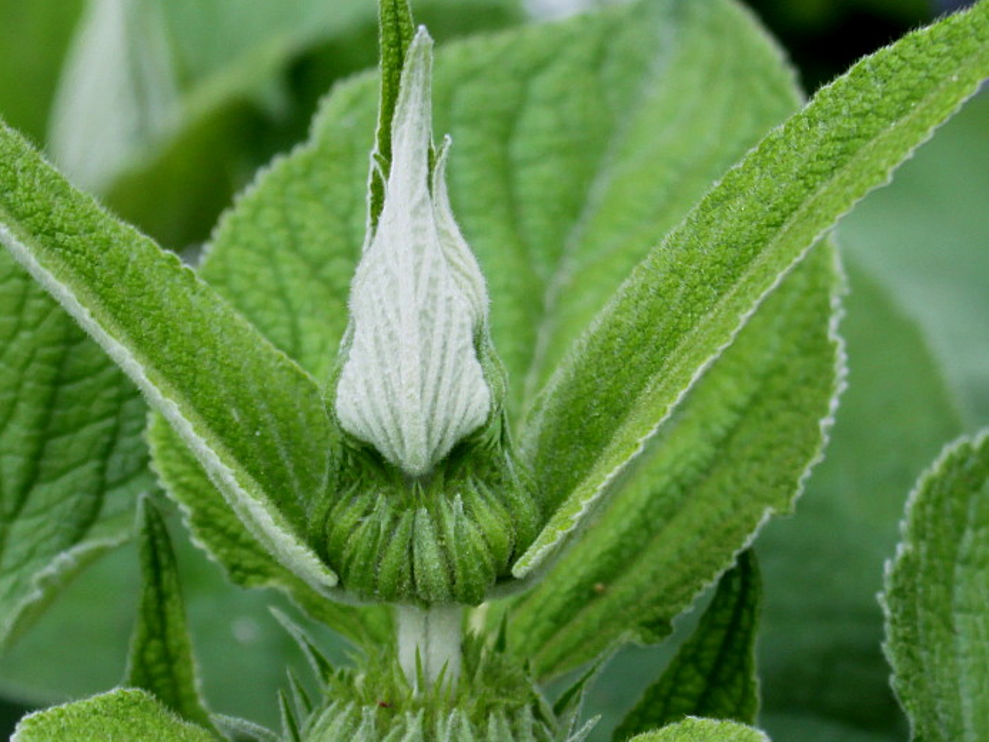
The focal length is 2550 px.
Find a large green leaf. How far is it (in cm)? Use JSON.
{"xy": [560, 258], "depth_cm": 31.9}
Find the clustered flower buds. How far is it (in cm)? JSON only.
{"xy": [421, 393], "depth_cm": 24.2}
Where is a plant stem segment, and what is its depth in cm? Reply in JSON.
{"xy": [430, 641], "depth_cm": 26.3}
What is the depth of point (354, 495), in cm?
25.5
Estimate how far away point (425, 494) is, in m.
0.252
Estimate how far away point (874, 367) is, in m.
0.384
